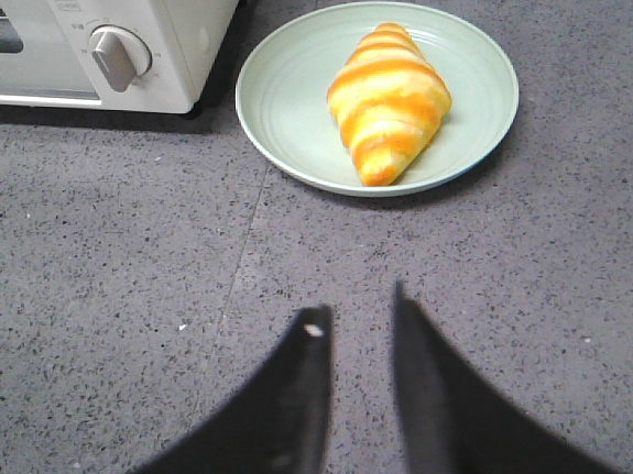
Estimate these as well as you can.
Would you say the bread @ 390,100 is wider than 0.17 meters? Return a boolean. False
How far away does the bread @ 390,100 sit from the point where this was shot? 0.344 meters
